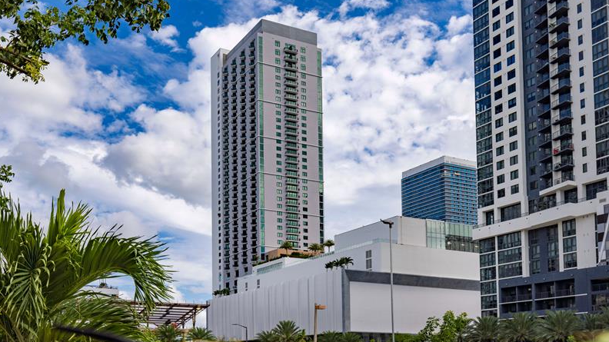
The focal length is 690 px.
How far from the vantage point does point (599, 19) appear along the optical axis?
70.6 metres

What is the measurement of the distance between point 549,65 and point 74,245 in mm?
76869

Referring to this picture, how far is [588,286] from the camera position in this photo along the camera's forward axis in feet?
213

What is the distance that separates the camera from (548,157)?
74169 mm

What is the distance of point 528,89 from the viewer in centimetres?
7778

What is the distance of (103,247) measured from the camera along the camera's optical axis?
17.0 feet

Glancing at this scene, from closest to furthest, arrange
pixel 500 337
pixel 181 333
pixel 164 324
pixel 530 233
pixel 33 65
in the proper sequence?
1. pixel 181 333
2. pixel 164 324
3. pixel 33 65
4. pixel 500 337
5. pixel 530 233

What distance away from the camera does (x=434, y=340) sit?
5425 cm

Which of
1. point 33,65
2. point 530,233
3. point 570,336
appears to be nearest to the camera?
point 33,65

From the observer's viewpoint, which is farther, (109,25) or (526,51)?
(526,51)

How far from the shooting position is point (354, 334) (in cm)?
7451

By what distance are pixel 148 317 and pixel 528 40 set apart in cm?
7953

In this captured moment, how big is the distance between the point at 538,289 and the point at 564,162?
44.8 feet

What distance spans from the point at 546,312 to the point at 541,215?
13.9 meters

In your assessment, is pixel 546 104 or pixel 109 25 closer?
pixel 109 25

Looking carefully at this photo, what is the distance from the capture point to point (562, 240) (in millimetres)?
71061

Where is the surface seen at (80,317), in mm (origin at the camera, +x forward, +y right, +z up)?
(5136, -1673, -1090)

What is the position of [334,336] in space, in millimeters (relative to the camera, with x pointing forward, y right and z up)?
(72807, 3201, -17442)

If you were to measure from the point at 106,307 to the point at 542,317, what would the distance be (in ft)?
229

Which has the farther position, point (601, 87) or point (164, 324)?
point (601, 87)

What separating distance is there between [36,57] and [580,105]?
237ft

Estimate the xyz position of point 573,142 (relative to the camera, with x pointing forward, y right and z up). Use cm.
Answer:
(7217, 2811, 298)

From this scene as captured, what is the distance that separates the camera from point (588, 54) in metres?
71.4
